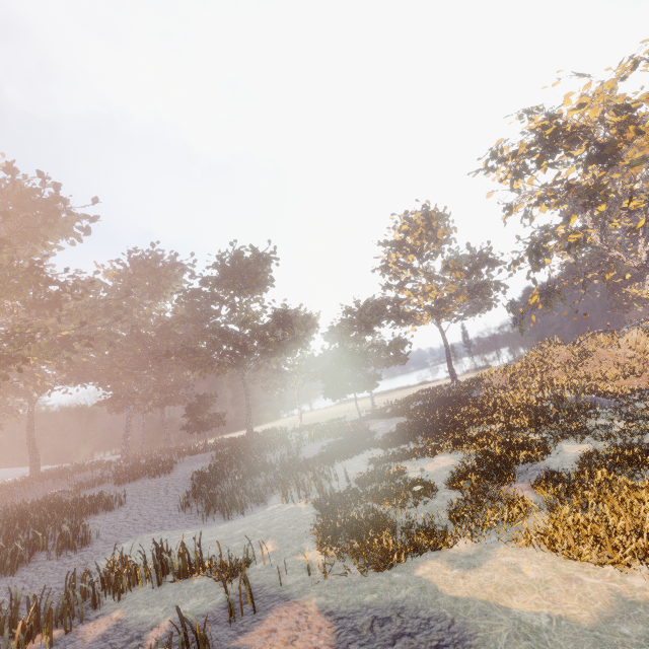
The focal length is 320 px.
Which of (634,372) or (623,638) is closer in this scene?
(623,638)

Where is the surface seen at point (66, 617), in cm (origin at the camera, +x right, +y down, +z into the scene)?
(-756, 856, 950)

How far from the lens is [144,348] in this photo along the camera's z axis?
47750 millimetres

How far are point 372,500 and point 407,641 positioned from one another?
7.28 metres

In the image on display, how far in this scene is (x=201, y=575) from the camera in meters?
11.0

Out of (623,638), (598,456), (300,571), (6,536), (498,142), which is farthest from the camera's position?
(498,142)

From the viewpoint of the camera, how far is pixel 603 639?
565 cm

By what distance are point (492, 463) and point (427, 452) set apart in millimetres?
4855

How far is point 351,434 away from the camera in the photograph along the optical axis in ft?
99.5

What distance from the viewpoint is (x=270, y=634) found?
7590mm

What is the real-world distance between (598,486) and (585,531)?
334 centimetres

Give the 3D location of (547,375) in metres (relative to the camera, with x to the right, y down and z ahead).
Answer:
(24.48, 5.63, 35.69)

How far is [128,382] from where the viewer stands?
5447 cm

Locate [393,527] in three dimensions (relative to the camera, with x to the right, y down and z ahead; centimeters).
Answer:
(244, 715, 1141)

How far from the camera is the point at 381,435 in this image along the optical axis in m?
27.9

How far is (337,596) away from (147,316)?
5751 cm

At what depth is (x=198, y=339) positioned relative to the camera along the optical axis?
158 ft

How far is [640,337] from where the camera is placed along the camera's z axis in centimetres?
3259

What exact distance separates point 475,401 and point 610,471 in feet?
76.6

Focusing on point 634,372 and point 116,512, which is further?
point 634,372

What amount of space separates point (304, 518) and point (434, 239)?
52.1 meters

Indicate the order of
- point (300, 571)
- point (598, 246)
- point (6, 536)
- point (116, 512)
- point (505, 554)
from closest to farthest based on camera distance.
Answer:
point (505, 554) < point (300, 571) < point (6, 536) < point (116, 512) < point (598, 246)

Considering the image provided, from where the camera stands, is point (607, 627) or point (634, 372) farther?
point (634, 372)
